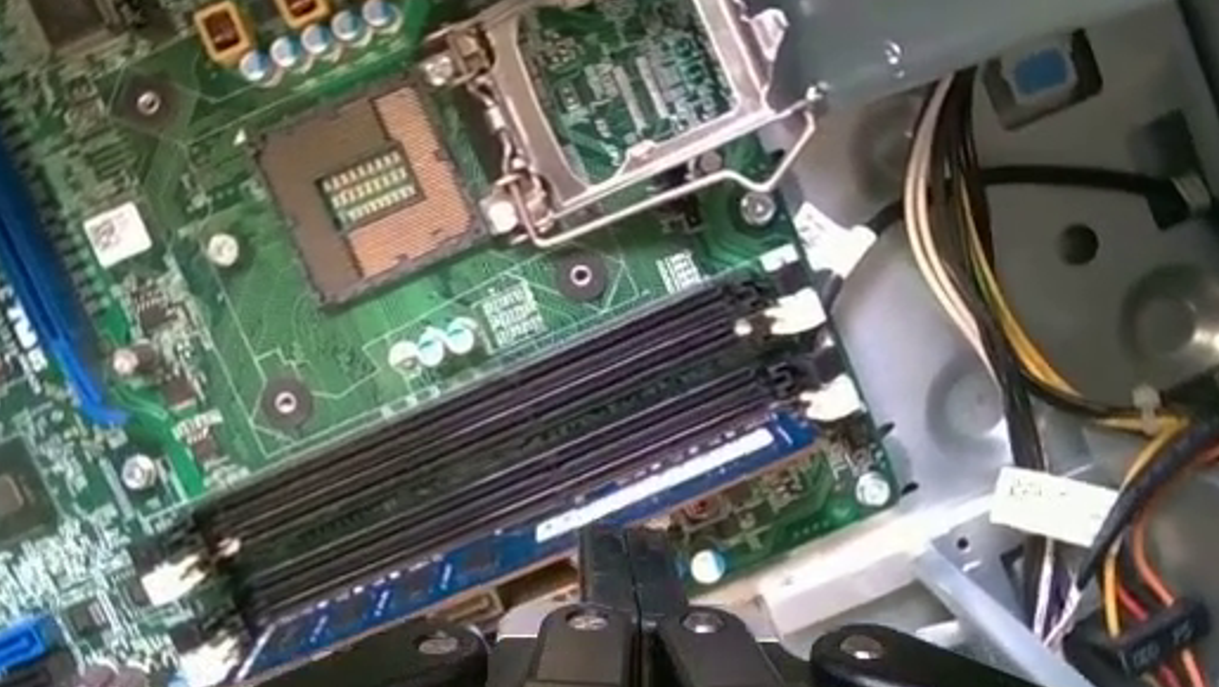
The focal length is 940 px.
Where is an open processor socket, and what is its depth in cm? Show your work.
Position in the image: (370, 185)
Edges: (332, 110), (404, 275)
Size in pixels = √((404 − 332)² + (275 − 110)²) = 180 px
True size ≈ 4.0 cm
Depth = focal length × true size / size in pixels = 940 × 4.0 / 180 = 20.9 cm
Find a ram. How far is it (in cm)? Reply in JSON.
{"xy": [465, 567], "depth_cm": 19.8}
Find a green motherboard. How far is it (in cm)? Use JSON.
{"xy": [157, 79], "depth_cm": 21.0}
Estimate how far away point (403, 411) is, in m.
0.22
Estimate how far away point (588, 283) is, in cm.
21.5
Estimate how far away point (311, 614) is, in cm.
20.9
